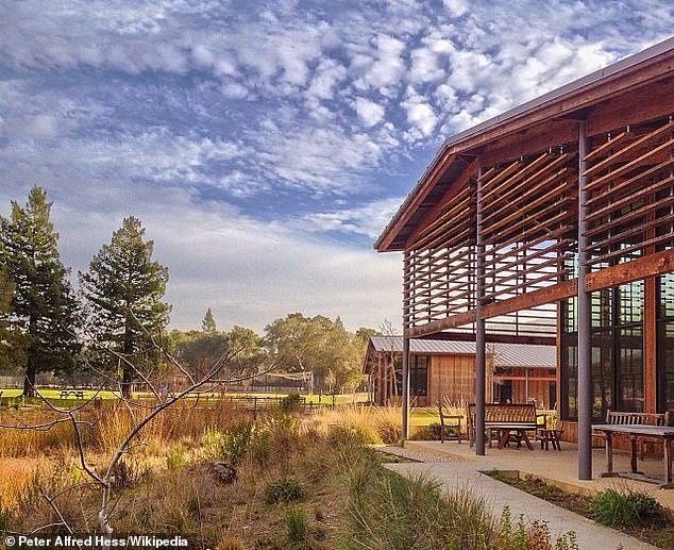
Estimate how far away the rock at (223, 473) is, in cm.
987.5
